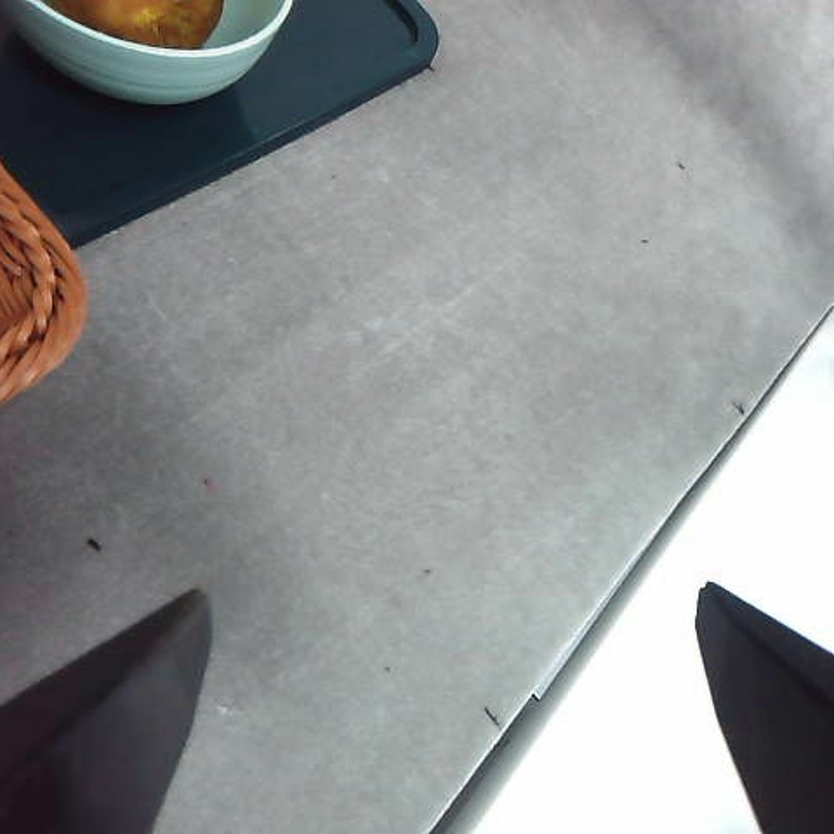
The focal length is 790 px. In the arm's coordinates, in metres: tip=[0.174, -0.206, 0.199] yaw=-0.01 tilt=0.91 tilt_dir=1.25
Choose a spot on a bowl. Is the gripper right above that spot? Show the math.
Bowl: at (146, 75)
Spot straight below the gripper: (272, 739)
Gap right in the picture ~ -0.080 m
Gap up in the picture ~ 0.228 m
Picture right, in the arm's axes = (cos(yaw), sin(yaw)) = (cos(-0.01), sin(-0.01)) = (1.000, -0.010)
Picture up, in the arm's axes = (-sin(yaw), cos(yaw)) = (0.010, 1.000)
Move = gap right * picture right + gap up * picture up = -0.080 * (1.000, -0.010) + 0.228 * (0.010, 1.000) = (-0.078, 0.229) m
Target = tip + move = (0.174, -0.206) + (-0.078, 0.229) = (0.096, 0.023) m
Length of the move = sqrt((-0.078)**2 + 0.229**2) = 0.242 m
Lined up (within 0.02 m)? 0.242 >= 0.02, so no
